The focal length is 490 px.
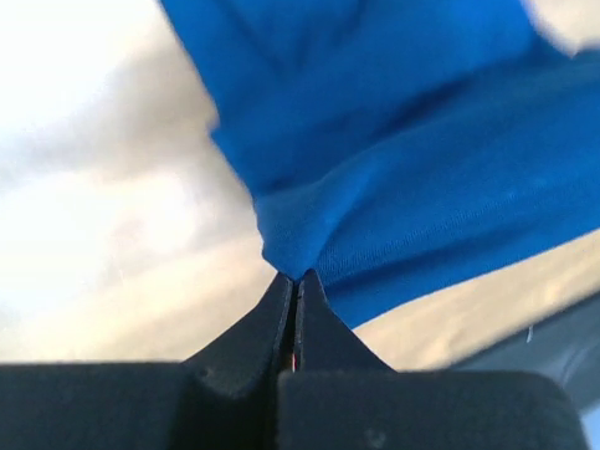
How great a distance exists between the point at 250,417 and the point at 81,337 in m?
0.274

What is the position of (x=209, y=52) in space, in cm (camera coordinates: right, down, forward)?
(-4.7, -9.0, 25.3)

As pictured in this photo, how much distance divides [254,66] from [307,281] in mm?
168

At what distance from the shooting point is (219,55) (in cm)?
25.4

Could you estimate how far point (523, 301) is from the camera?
0.386 meters

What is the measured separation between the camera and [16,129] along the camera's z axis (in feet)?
0.789

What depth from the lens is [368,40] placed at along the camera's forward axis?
0.249m

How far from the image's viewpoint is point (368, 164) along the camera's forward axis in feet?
0.477

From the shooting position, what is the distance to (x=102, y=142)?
0.254 metres

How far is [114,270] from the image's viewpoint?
28.0 cm

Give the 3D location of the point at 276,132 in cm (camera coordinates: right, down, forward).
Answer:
(-1.3, -5.0, 26.3)

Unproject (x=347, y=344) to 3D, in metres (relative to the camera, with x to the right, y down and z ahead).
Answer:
(0.008, 0.021, 0.086)

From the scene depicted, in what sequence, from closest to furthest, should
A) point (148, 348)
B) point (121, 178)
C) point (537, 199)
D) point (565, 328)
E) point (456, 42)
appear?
point (537, 199)
point (456, 42)
point (121, 178)
point (148, 348)
point (565, 328)

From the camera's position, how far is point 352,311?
150mm

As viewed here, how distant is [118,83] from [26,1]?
5.1 centimetres

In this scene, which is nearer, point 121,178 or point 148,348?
point 121,178

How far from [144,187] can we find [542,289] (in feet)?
1.032

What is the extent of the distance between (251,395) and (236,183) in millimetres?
247

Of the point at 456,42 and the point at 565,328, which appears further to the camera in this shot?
the point at 565,328

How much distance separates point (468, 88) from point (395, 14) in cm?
5.8

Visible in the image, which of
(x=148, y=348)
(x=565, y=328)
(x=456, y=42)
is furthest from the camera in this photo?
(x=565, y=328)

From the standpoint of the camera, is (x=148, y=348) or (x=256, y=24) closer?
(x=256, y=24)

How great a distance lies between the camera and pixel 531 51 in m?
0.235
